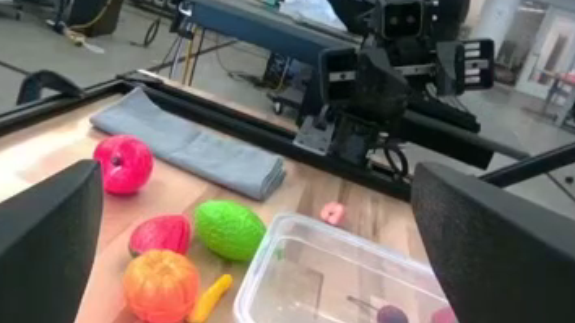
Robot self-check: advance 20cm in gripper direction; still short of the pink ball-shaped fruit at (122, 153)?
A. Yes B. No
A
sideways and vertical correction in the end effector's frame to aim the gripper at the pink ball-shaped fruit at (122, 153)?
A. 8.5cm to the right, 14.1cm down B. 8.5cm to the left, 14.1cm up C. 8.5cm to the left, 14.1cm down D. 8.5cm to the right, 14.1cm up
C
